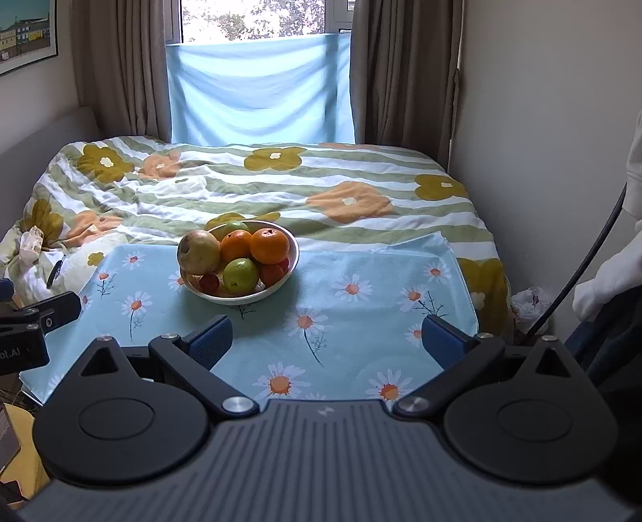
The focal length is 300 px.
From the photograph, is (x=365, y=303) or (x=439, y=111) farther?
(x=439, y=111)

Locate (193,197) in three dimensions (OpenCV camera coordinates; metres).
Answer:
(-0.496, -0.187, 1.052)

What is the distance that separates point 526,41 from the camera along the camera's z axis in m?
0.66

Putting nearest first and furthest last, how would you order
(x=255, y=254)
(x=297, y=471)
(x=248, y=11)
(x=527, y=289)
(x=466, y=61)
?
(x=297, y=471), (x=255, y=254), (x=527, y=289), (x=466, y=61), (x=248, y=11)

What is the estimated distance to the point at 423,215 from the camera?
0.93m

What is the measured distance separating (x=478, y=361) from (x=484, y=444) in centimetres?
3.5

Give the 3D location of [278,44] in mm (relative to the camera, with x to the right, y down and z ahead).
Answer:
(-252, -1104, 1356)

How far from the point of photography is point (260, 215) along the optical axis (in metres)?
0.94

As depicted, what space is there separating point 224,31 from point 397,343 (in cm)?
177.0

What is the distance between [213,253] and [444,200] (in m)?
0.84

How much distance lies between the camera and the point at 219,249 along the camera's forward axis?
0.45 m

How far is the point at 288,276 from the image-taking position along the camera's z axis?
43.6 centimetres

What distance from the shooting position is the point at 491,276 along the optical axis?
2.279 ft

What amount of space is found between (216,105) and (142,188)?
2.431ft

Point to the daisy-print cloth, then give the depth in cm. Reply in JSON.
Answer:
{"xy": [361, 321], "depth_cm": 41.4}

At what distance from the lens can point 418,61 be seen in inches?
49.31

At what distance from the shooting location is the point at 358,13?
44.04 inches

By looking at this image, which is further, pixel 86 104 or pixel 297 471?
pixel 86 104
